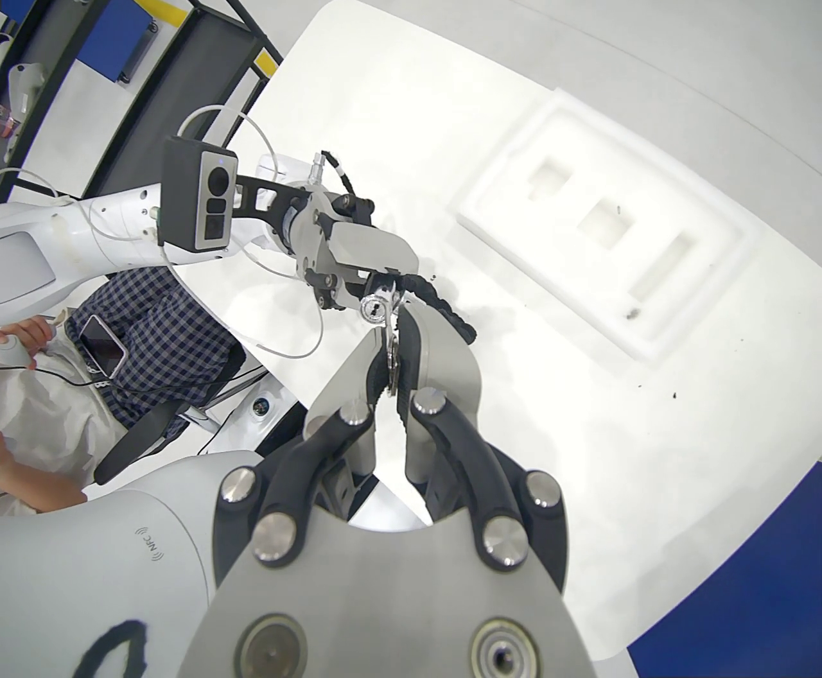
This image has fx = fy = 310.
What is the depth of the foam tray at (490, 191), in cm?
38.2
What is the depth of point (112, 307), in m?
0.655
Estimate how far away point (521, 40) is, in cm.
99.1
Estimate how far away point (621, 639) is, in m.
0.376
